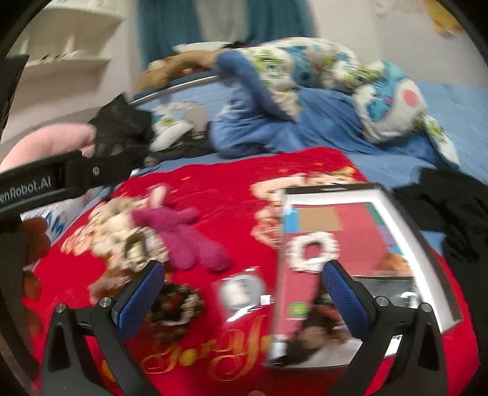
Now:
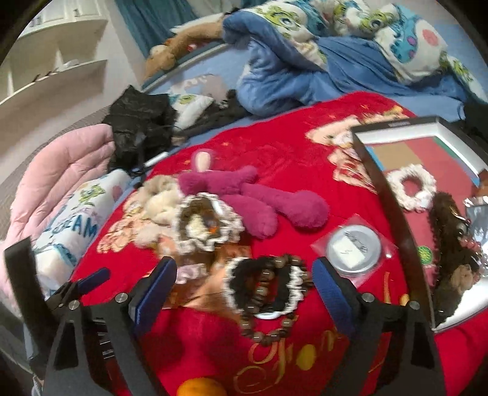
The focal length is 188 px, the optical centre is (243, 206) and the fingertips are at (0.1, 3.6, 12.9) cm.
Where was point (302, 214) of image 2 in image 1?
[210, 259]
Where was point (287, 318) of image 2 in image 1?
[182, 328]
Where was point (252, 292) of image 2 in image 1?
[161, 305]
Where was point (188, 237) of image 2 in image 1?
[129, 258]
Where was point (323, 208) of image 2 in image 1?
[225, 259]
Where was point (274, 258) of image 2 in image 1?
[181, 285]
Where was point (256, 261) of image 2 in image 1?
[168, 285]
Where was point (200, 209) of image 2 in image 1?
[140, 239]
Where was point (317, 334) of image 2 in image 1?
[199, 344]
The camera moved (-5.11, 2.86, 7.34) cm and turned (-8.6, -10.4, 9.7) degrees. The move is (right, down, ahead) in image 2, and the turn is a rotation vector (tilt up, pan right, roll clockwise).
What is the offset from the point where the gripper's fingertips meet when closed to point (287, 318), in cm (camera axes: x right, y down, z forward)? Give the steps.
In image 1: (182, 328)
Lens distortion: too large to triangulate
Depth ≈ 13.0 cm
Right of the camera ≈ 3.6 cm
Down from the camera ≈ 9.1 cm
Offset = (right, down, depth) - fingertips = (3.6, 9.1, 13.0) - (0.1, 3.6, 12.9) = (3.5, 5.5, 0.1) cm
Would the fingertips close on that exact spot? no
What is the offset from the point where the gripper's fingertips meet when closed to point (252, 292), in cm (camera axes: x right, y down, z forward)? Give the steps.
In image 1: (161, 305)
Lens distortion: too large to triangulate
Depth ≈ 14.5 cm
Right of the camera ≈ 0.8 cm
Down from the camera ≈ 7.1 cm
Offset = (right, down, depth) - fingertips = (0.8, 7.1, 14.5) - (0.1, 3.6, 12.9) = (0.7, 3.5, 1.6) cm
Would the fingertips close on that exact spot? no
